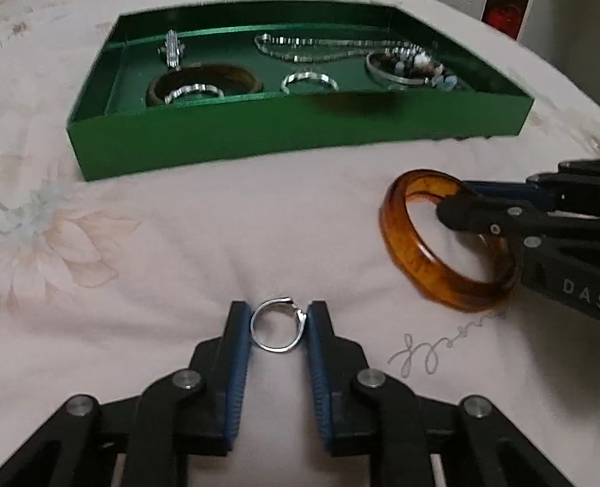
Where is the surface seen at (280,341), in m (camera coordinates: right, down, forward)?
(-0.006, 0.033, 0.116)

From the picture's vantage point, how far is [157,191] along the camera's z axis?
150 millimetres

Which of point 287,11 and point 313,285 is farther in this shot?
point 287,11

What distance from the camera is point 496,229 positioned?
0.434 ft

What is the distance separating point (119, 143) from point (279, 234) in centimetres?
8.5

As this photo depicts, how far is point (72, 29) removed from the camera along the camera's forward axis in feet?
0.994

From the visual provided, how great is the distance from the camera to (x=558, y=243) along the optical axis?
10.3 centimetres

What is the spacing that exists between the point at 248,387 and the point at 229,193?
0.085m

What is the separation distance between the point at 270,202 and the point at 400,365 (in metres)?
0.087

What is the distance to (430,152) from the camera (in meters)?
0.196

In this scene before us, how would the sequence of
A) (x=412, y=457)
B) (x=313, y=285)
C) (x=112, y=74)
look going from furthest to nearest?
(x=112, y=74) > (x=313, y=285) > (x=412, y=457)

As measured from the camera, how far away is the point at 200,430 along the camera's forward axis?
0.215 ft

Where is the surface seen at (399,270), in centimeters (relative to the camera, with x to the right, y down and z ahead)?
(4.0, 1.1, 13.9)

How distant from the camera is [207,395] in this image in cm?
7.5

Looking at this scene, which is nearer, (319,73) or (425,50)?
(319,73)

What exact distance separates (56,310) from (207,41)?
270mm

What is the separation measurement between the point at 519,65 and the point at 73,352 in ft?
1.694

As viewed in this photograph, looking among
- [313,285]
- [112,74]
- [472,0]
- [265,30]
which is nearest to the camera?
[313,285]

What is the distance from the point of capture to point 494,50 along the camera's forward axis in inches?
14.71

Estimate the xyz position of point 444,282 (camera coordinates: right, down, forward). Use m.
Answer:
(0.056, 0.016, 0.129)

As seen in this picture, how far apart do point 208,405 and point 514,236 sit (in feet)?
0.409

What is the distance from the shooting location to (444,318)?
127 millimetres

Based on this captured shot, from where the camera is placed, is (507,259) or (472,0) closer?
(507,259)
